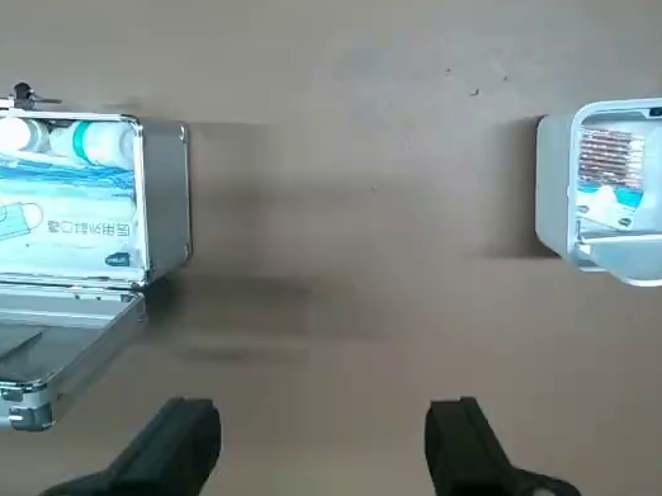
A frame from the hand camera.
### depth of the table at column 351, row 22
0.514 meters

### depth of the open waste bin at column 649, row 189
0.512 meters

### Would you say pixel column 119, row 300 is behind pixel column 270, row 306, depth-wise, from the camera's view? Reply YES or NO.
NO

